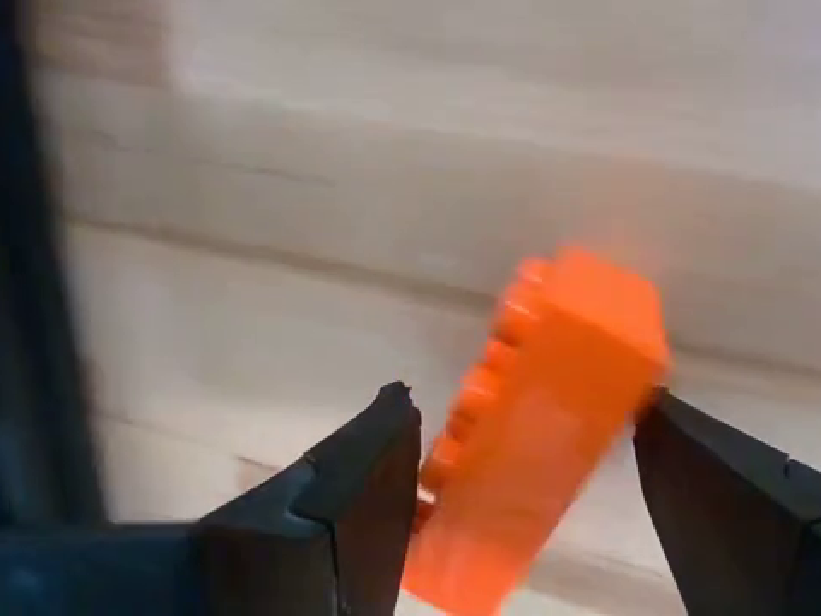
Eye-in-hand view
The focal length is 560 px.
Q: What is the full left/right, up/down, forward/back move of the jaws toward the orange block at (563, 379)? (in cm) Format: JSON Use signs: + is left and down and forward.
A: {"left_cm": -0.3, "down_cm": -1.7, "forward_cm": -2.1}
